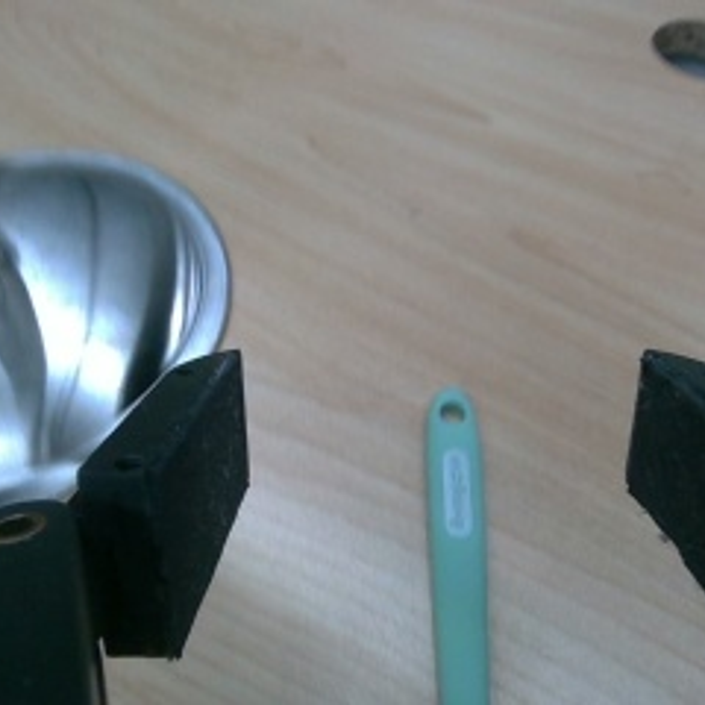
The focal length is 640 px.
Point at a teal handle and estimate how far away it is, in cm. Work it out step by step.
Pixel: (453, 453)
Edges: (430, 547), (485, 545)
Apparent span = sqrt((485 - 430)^2 + (547 - 545)^2) = 55 px
True span: about 1.5 cm
Distance = focal length * true span / apparent span = 640 * 1.5 / 55 = 17.5 cm
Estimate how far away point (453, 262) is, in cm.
22.4
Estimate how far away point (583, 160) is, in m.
0.254
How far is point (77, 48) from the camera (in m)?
0.288
